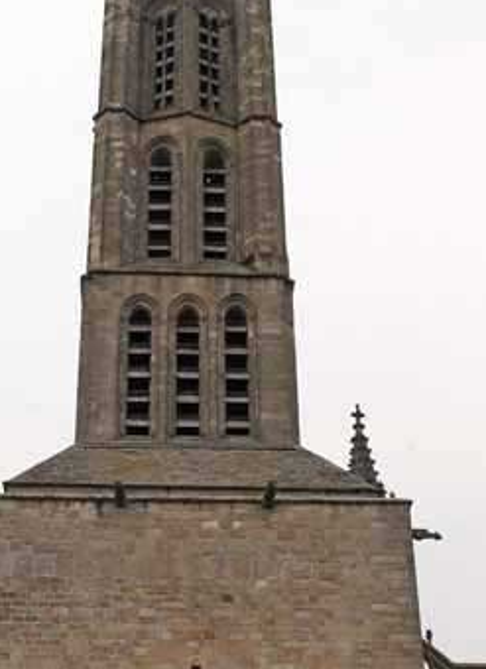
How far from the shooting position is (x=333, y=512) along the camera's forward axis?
74.2ft

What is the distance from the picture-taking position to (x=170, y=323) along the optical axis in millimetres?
26395

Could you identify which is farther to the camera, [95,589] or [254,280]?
[254,280]

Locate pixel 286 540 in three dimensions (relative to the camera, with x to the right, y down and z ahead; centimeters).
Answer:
(76, 361, 2221)

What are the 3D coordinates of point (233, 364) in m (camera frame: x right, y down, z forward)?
(-0.20, 0.64, 26.36)

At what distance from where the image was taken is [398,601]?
70.9 ft

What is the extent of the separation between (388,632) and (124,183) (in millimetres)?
12053

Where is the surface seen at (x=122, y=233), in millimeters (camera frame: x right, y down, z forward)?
(-2575, -2148, 27702)

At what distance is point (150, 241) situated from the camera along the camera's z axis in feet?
92.8

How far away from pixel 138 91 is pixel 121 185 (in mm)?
3459

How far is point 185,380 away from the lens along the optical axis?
2598cm

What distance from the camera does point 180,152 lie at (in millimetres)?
29287

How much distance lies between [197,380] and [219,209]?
4.71 metres

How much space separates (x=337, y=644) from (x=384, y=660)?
2.72ft

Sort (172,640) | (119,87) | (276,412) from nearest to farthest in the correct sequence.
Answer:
(172,640), (276,412), (119,87)

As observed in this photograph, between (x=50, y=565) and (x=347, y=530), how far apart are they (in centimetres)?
526

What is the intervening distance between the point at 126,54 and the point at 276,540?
542 inches

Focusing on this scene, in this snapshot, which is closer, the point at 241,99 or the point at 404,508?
the point at 404,508

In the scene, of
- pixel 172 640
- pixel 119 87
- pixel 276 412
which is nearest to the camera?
pixel 172 640

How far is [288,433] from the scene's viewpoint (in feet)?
82.7

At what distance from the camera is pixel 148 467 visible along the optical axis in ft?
78.1

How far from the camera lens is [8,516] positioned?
21.9 m

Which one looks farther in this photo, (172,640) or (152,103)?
(152,103)
